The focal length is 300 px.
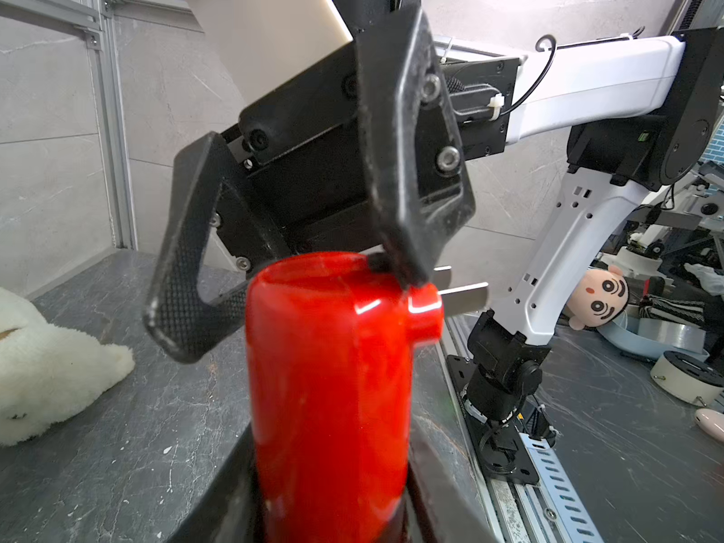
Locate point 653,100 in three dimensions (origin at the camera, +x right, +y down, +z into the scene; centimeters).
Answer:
(25.1, -13.9, 28.3)

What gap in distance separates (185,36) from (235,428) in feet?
2.22

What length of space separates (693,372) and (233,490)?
86.9 cm

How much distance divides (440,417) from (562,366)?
13.13 inches

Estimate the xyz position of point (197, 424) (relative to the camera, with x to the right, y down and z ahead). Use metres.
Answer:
(-0.206, 0.179, 0.368)

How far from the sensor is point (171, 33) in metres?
0.55

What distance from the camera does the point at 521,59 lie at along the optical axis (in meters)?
0.23

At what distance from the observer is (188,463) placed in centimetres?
33.0

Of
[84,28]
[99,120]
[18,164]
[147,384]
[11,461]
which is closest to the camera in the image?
[11,461]

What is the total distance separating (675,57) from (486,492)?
0.45 m

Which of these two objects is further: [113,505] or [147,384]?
[147,384]

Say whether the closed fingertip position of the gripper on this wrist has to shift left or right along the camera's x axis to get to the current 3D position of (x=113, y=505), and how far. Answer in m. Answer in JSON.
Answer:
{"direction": "left", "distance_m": 0.233}

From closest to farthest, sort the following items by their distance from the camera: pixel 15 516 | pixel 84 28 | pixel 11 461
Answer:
pixel 15 516
pixel 11 461
pixel 84 28

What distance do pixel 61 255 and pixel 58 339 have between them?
0.36 m

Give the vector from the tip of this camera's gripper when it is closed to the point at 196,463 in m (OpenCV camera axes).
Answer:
(-0.177, 0.155, 0.235)

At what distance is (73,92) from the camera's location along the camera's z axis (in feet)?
1.70

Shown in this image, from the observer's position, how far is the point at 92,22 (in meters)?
0.50

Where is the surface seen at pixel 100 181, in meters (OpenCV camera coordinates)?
(-0.583, -0.187, 0.613)

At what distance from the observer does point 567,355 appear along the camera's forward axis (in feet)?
2.27

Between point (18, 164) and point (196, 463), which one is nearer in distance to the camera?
point (196, 463)

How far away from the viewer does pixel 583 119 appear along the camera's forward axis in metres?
0.28

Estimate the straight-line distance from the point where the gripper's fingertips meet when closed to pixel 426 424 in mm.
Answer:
409

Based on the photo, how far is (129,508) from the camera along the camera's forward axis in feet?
0.93

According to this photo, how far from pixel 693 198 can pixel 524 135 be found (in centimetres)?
74.5

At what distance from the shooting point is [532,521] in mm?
384

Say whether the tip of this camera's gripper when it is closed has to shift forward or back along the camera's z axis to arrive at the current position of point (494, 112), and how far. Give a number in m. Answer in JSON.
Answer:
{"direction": "forward", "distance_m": 0.126}

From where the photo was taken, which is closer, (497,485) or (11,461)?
(11,461)
